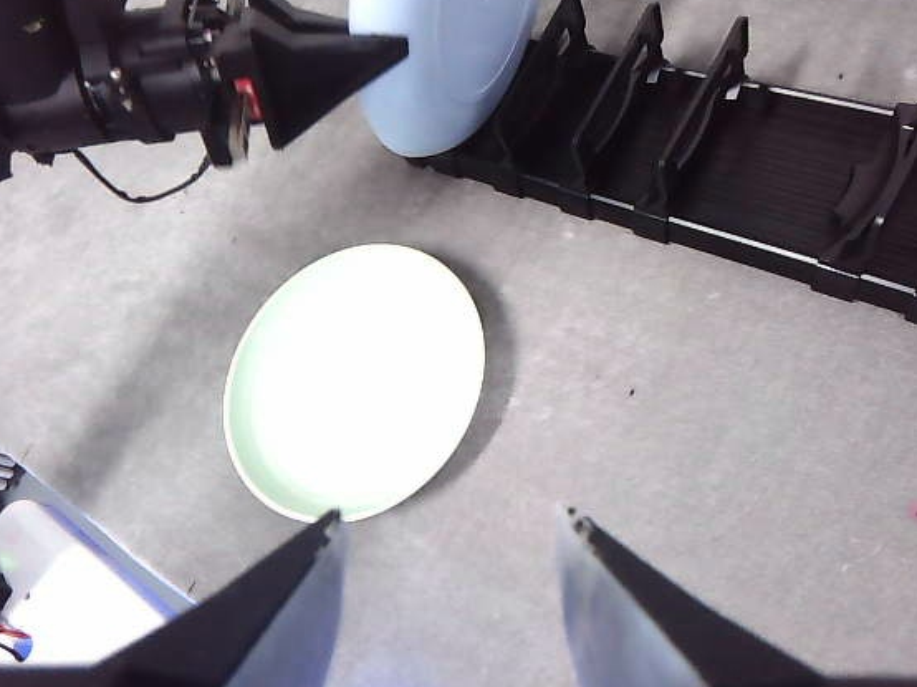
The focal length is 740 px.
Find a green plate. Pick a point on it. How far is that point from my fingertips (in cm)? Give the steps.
Where the fingertips would meet: pixel (462, 527), depth ≈ 13.4 cm
Green plate: pixel (358, 376), depth ≈ 53.2 cm
Ahead = object depth - fingertip depth = 53.2 - 13.4 = 39.8 cm
Right of the fingertips ≈ -7.5 cm
Down from the fingertips ≈ -3.1 cm
Straight-line distance = sqrt(ahead^2 + right^2 + down^2) = sqrt(39.8^2 + (-7.5)^2 + (-3.1)^2) = 40.6 cm
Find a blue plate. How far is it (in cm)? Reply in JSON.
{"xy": [451, 57], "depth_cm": 40.7}
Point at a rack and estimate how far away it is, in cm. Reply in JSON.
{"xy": [780, 154], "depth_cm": 45.9}
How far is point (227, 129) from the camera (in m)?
0.37
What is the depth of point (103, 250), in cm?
68.1
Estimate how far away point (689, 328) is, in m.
0.45
